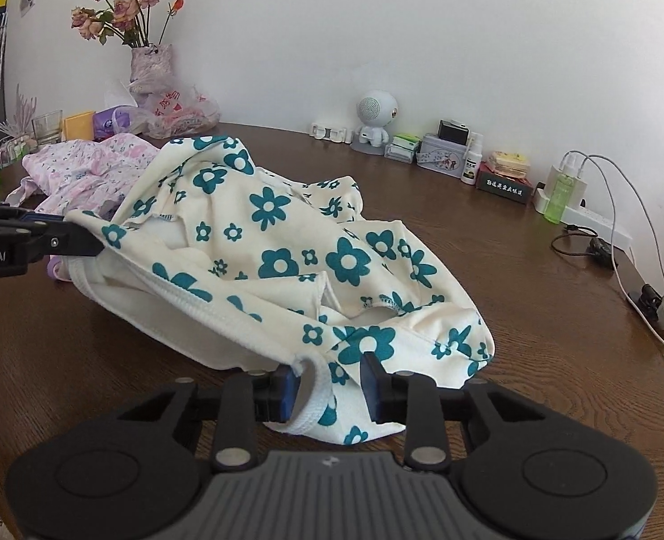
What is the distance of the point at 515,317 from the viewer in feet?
0.869

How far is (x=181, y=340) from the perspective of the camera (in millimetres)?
168

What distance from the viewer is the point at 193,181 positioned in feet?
0.787

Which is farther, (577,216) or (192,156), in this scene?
(577,216)

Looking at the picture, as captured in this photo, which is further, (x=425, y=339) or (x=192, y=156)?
(x=192, y=156)

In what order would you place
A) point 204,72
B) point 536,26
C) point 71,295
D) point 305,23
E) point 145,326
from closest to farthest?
point 145,326 → point 71,295 → point 536,26 → point 305,23 → point 204,72

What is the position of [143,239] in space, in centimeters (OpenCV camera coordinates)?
(-9.6, -1.6, 15.1)

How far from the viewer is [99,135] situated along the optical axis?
2.096 feet

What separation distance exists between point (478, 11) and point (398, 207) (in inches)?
18.43

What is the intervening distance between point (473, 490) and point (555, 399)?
0.692ft

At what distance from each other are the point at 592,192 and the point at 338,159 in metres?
0.531

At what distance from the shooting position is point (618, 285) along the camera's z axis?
34.2 cm

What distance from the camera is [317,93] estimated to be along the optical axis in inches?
27.06

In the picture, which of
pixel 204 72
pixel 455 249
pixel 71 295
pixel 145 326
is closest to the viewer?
pixel 145 326

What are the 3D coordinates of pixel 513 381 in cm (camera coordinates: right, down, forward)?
(13.0, 7.8, 20.4)

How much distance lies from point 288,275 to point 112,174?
0.314 metres

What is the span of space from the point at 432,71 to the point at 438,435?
0.694 m

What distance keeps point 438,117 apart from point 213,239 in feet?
1.871

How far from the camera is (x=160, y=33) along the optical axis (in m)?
0.661

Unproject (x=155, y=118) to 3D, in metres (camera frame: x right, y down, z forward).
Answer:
(-0.398, -0.345, 0.625)

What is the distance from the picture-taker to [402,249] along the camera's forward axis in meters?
0.242

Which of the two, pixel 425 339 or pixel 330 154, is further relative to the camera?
pixel 330 154

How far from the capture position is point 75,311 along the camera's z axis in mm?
208
